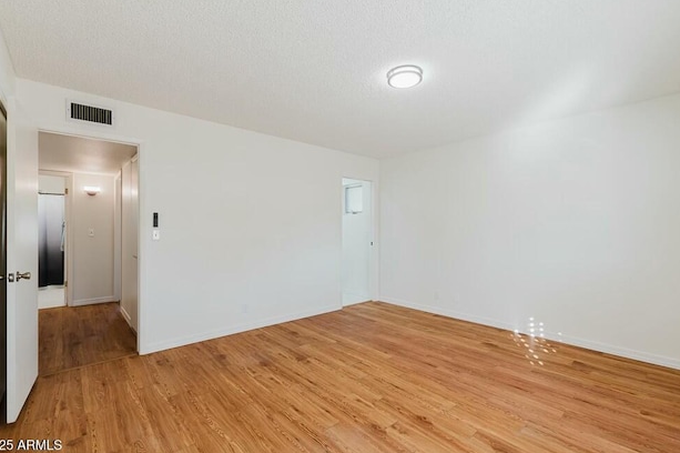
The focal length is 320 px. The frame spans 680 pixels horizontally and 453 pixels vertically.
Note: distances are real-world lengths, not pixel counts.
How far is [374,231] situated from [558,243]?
2.77m

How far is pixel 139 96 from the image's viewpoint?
9.80 ft

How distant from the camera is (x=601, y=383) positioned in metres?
2.69

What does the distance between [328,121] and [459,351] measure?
2.95 meters

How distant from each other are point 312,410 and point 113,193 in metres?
5.70

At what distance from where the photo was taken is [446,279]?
475cm

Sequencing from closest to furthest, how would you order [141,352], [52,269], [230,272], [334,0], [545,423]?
1. [334,0]
2. [545,423]
3. [141,352]
4. [230,272]
5. [52,269]

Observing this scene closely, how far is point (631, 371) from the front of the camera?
2.92 meters

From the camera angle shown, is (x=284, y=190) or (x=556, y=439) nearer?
(x=556, y=439)

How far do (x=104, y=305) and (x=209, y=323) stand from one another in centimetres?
305

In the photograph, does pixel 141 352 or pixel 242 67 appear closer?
pixel 242 67

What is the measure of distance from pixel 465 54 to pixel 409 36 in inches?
20.1

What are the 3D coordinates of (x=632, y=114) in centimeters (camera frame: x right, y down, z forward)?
(296, -113, 325)

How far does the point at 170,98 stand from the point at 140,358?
258 centimetres

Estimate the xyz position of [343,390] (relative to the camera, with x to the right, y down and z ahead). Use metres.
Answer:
(0.03, 1.33, 2.54)

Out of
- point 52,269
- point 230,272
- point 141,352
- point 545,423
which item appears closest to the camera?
point 545,423

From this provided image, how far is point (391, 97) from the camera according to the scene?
3.05 m

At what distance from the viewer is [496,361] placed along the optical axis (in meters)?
3.13

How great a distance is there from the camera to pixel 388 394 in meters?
2.48

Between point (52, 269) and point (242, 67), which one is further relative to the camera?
point (52, 269)

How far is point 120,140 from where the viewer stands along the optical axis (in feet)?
10.3

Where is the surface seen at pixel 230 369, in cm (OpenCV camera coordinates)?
(-102, 133, 290)

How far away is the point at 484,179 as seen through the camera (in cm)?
437
